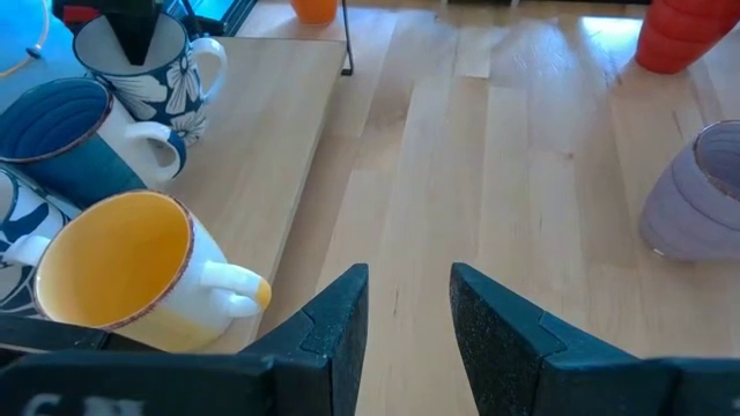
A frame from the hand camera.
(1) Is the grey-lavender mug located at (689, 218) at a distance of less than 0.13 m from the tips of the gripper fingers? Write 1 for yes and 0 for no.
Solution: 0
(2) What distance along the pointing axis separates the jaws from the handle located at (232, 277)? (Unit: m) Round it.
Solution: 0.10 m
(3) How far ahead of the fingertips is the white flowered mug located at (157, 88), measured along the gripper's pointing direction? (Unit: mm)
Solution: 225 mm
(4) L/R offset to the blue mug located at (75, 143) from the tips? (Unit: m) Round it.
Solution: left by 0.21 m
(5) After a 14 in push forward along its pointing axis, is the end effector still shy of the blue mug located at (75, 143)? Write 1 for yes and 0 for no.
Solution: 0
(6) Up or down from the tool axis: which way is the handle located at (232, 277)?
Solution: down
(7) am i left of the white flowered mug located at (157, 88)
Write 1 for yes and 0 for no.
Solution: 0
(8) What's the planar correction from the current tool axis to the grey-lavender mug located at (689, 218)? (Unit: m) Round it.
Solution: right by 0.23 m, down by 0.05 m
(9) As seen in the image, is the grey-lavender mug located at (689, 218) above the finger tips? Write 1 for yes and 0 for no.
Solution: 1
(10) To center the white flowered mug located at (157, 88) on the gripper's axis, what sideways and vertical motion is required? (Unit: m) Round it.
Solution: left by 0.19 m, up by 0.05 m
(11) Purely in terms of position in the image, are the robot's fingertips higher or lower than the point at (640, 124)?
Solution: lower
